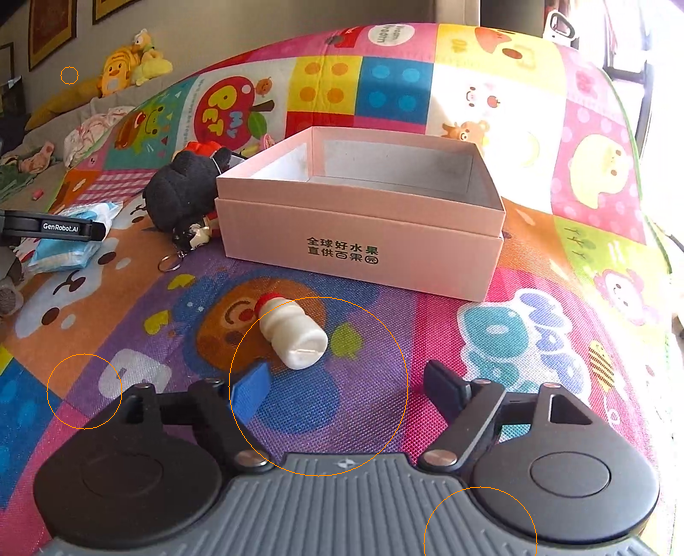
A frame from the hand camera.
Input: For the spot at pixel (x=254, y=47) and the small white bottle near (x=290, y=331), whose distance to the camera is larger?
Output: The spot at pixel (x=254, y=47) is further away.
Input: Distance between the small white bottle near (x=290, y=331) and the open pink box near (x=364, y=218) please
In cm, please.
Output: Close to 8.2 centimeters.
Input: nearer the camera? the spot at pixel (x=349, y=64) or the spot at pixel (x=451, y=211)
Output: Closer: the spot at pixel (x=451, y=211)
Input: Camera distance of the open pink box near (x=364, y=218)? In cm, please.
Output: Its depth is about 19.2 centimeters.
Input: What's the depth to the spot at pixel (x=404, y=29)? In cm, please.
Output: It's roughly 36.5 centimeters from the lens.
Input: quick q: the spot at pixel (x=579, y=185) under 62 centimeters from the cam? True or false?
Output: True.
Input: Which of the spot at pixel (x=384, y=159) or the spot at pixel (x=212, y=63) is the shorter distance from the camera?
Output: The spot at pixel (x=384, y=159) is in front.
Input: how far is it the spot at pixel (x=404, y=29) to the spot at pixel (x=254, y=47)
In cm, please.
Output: Just about 98.6 centimeters.
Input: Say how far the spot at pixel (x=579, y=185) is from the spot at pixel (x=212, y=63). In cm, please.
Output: Roughly 141.2 centimeters.
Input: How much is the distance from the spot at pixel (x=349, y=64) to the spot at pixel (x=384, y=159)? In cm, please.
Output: I get 17.3 centimeters.
